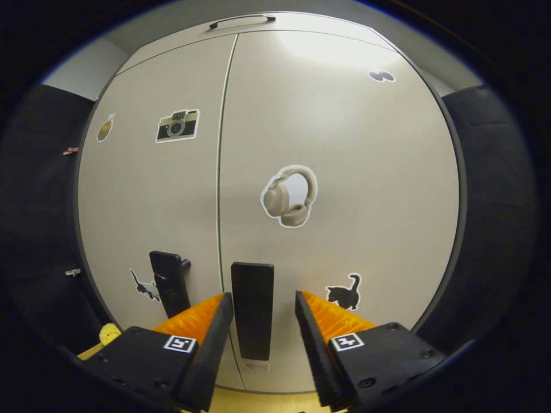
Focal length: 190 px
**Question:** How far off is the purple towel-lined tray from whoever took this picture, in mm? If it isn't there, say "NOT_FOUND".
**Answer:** NOT_FOUND

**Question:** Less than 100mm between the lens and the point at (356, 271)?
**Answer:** no

